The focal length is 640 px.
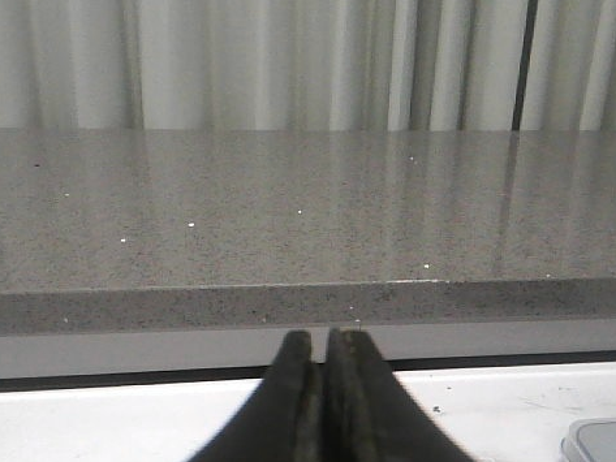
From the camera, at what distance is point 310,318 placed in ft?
1.877

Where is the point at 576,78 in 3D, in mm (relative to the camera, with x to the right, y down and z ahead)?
(497, -282, 1174)

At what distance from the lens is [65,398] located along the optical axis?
0.563 metres

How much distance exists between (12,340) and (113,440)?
0.132m

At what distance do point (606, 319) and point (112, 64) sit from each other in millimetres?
886

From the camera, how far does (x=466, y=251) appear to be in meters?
0.631

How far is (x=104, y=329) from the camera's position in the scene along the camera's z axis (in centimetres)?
56.2

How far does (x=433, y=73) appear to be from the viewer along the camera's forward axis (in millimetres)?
1161

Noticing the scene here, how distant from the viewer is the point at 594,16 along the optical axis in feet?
3.701

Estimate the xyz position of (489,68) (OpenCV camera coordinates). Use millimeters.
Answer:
(328, -295, 1150)

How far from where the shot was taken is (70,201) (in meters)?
0.763

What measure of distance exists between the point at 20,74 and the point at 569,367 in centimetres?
97.2

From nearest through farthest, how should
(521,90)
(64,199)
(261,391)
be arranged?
(261,391), (64,199), (521,90)

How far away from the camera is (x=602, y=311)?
59.3 centimetres

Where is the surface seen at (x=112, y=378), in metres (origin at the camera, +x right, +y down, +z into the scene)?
(-0.176, 0.133, 0.586)

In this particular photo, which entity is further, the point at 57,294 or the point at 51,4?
the point at 51,4

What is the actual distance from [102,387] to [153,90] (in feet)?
2.209

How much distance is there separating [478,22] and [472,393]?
2.576 ft

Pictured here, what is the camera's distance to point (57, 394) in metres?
0.568

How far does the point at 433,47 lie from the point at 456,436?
2.657 ft

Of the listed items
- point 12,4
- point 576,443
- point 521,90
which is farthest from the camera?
point 521,90

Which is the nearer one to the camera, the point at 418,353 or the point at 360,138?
the point at 418,353

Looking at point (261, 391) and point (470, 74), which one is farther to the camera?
point (470, 74)
